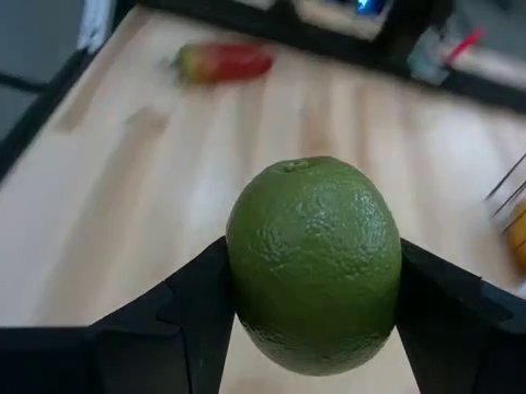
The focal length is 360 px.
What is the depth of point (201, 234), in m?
0.289
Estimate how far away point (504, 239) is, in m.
0.381
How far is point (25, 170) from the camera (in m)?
0.280
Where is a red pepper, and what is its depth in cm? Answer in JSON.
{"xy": [213, 61], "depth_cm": 38.7}
